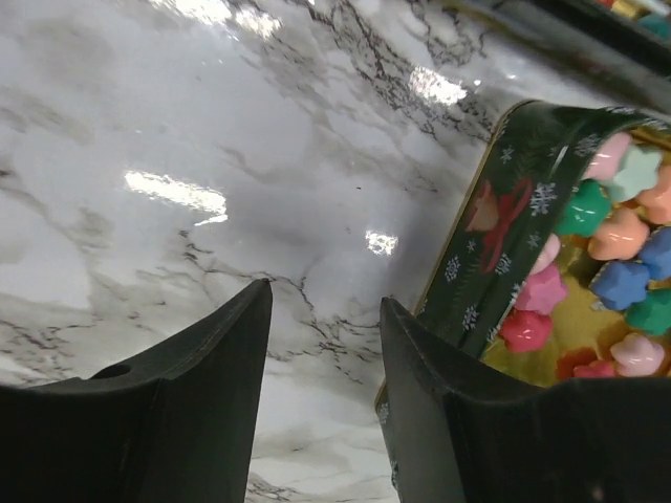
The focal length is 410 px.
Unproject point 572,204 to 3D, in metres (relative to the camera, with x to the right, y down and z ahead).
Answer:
(0.093, -0.020, 0.161)

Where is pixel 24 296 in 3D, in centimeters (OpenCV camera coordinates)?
(-13.1, 1.6, 17.0)

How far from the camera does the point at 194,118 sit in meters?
0.148

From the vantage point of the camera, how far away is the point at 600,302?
0.195 metres

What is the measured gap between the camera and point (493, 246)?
143 mm

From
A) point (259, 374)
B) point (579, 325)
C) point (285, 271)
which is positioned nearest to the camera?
point (259, 374)

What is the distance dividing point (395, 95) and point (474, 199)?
51mm

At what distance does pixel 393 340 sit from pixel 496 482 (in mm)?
56

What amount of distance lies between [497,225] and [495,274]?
0.018m

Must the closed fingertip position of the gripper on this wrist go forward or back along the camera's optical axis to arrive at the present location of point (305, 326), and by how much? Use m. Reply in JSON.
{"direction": "forward", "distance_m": 0.041}

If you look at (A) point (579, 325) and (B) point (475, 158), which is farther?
(A) point (579, 325)

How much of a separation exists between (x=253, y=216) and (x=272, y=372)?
0.080m

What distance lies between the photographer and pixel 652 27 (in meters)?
0.136

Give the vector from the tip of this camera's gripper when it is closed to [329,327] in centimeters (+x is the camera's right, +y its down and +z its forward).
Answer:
(0.2, 1.4, 4.2)

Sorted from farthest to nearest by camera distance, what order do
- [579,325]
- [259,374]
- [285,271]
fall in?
[579,325] → [285,271] → [259,374]

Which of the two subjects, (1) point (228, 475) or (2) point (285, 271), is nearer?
(1) point (228, 475)

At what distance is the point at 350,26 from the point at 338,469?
222 mm

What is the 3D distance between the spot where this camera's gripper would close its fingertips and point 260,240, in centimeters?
4.2

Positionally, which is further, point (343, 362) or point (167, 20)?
point (343, 362)

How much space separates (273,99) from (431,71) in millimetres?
59

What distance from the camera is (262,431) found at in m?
0.215

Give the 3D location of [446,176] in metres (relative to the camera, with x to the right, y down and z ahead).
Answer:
(0.044, -0.033, 0.167)

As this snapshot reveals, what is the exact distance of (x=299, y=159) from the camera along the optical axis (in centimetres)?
15.8

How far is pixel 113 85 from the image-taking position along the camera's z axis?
0.140m

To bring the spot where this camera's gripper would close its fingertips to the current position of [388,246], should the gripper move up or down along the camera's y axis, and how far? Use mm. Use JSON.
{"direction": "up", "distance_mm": 23}

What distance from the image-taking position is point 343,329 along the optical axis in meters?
0.193

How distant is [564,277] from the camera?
7.40 inches
